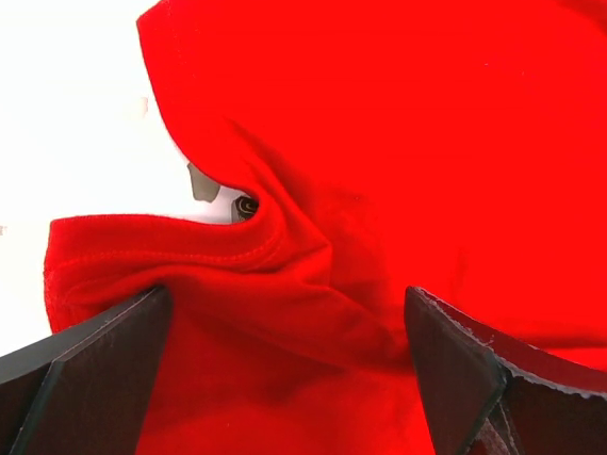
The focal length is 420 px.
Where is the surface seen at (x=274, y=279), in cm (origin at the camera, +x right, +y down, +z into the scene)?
(-1.0, 1.8, 14.6)

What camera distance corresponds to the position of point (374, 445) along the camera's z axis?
164mm

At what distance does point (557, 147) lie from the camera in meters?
0.19

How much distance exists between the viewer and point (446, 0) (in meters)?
0.17

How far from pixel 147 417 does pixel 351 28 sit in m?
0.17

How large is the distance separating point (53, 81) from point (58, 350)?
0.10 meters

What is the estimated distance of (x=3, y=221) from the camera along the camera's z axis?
14.2cm

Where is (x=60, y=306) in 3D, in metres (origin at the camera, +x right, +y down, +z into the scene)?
(-0.078, 0.025, 0.133)

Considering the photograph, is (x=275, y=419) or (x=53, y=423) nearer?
(x=53, y=423)

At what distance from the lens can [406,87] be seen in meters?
0.17

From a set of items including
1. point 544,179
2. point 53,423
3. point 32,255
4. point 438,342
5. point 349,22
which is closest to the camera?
point 53,423

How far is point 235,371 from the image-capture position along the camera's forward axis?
153mm

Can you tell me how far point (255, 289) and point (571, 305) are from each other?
148 mm

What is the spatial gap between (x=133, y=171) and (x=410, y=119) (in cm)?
11.1

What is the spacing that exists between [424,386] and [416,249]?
0.200ft

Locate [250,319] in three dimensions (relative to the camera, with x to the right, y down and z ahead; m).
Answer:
(-0.019, 0.032, 0.148)

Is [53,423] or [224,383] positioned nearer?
[53,423]

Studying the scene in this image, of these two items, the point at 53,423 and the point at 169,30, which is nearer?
the point at 53,423

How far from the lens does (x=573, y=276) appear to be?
0.19m

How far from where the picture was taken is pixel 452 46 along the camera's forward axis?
0.571 feet

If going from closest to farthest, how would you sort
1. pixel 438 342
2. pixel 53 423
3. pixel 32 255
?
1. pixel 53 423
2. pixel 438 342
3. pixel 32 255

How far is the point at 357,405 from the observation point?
163 mm

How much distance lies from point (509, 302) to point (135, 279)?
153 mm
